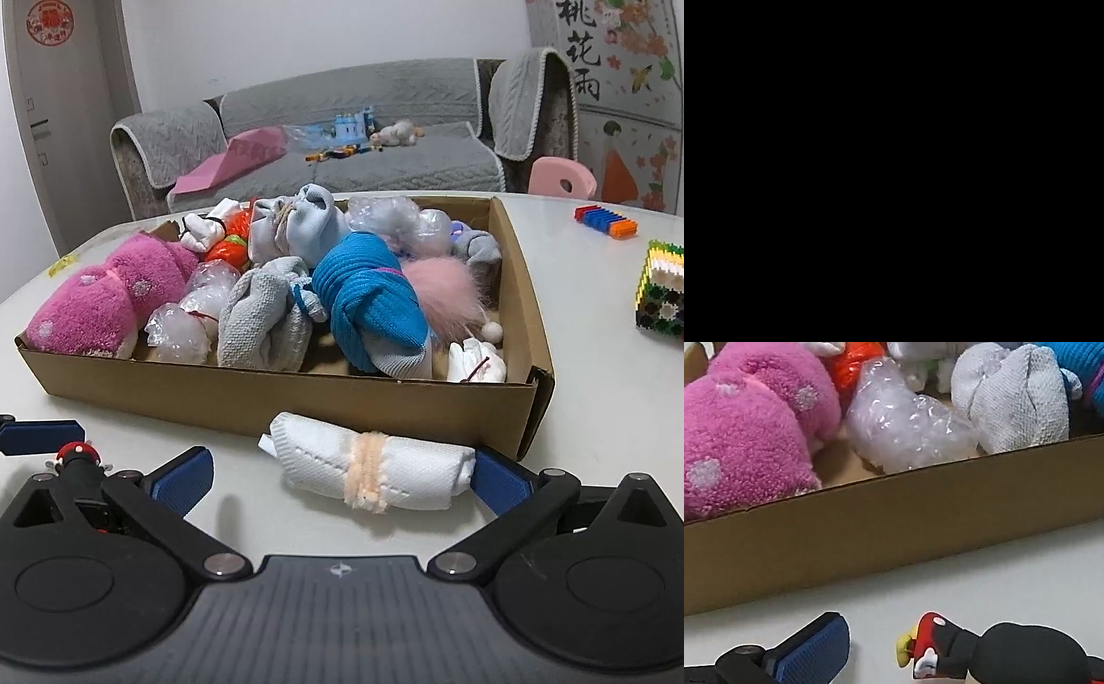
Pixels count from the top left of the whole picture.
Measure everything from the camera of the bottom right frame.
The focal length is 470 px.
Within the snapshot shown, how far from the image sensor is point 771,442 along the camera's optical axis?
0.172 m

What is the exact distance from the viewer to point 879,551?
0.177 m

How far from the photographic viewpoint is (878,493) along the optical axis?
0.157 m

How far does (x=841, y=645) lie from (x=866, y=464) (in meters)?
0.116

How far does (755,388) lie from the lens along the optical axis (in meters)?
0.189

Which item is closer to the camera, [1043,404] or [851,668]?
[851,668]

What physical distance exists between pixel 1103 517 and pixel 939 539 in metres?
0.074

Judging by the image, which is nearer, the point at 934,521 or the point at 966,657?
the point at 966,657

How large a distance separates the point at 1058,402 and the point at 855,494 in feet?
0.301

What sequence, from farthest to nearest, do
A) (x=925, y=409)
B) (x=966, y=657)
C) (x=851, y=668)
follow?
(x=925, y=409), (x=851, y=668), (x=966, y=657)

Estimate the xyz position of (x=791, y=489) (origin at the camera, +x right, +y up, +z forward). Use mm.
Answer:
(-38, 9, 171)

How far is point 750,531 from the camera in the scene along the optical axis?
159 millimetres

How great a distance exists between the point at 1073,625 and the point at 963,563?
50 millimetres

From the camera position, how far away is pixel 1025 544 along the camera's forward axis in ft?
0.611

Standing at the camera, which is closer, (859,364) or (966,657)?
(966,657)

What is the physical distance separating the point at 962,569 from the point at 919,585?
1.8 centimetres

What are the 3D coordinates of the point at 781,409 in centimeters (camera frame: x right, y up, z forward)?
(-4.8, 4.2, 18.7)

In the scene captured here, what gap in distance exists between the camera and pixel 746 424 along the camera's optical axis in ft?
0.553

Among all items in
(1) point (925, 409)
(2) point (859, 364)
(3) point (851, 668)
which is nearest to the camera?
(3) point (851, 668)

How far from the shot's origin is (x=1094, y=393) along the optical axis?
0.208m

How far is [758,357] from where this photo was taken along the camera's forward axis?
0.663ft

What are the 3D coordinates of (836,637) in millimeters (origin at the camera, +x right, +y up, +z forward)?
(-18, -36, 135)

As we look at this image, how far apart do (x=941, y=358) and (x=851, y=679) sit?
0.609ft
